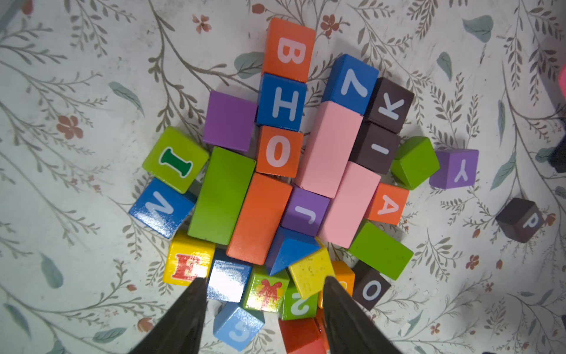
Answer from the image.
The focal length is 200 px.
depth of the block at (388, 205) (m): 0.16
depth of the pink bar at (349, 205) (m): 0.15
